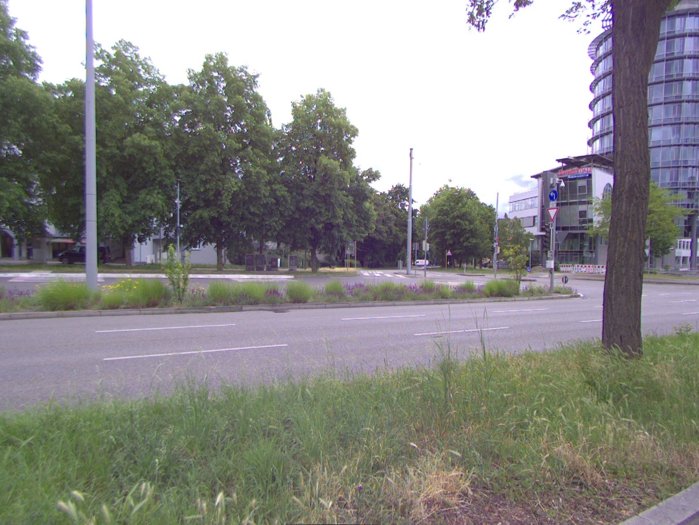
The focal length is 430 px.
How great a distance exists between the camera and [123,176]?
96.5ft

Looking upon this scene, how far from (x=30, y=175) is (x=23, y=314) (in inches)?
737

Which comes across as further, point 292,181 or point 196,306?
point 292,181

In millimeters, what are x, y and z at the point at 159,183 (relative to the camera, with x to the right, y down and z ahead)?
(-13187, -5252, 29337)

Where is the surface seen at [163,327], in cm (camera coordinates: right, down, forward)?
(-415, 138, 943)

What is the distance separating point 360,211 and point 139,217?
56.7 ft

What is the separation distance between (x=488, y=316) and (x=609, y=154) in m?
7.40

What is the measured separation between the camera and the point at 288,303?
1453 centimetres

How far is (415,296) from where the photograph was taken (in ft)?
56.9

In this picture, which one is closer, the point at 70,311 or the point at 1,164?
the point at 70,311

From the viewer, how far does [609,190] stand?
5.52 meters

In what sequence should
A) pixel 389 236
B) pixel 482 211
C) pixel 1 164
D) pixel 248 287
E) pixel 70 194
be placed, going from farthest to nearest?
1. pixel 389 236
2. pixel 482 211
3. pixel 70 194
4. pixel 1 164
5. pixel 248 287

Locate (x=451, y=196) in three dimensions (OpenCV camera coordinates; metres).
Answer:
(14.62, -9.19, 62.68)

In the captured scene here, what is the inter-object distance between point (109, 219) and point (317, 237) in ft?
47.7

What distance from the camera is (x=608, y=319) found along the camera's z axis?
17.9 feet

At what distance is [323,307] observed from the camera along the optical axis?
1383 centimetres

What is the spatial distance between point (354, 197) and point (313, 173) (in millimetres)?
5055

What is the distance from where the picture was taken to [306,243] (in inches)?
1324

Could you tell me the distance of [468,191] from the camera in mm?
72598

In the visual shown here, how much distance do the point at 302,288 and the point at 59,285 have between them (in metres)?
7.31

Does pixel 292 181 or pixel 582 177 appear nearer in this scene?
pixel 292 181

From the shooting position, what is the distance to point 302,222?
115 feet

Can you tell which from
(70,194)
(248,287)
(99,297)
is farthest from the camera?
(70,194)
